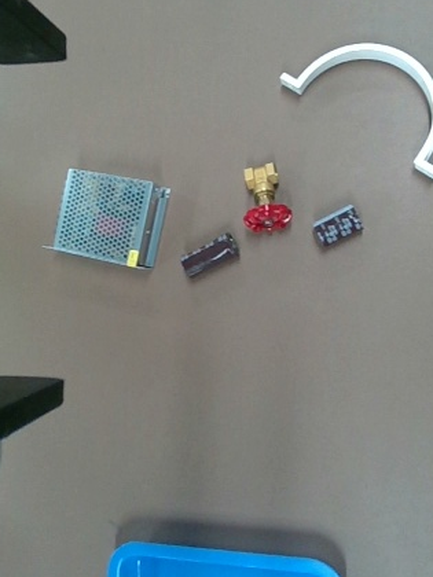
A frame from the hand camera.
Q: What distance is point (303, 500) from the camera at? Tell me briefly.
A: Point (303, 500) sits about 23.2 inches away.
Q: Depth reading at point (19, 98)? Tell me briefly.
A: Roughly 27.2 inches from the viewpoint.
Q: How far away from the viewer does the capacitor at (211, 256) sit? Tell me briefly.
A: The depth is 23.4 inches.
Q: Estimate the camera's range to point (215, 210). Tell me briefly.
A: The depth is 24.3 inches.
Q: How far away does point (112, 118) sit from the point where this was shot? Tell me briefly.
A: Point (112, 118) sits about 25.8 inches away.
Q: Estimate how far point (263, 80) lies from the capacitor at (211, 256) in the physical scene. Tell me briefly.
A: About 8.4 inches, straight-line.
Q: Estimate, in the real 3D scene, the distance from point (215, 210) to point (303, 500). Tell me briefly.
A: roughly 13.2 inches
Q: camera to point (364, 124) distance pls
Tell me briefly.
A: 22.4 inches.
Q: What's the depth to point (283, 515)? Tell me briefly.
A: About 23.4 inches.
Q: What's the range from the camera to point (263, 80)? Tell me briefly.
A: That's 23.7 inches.
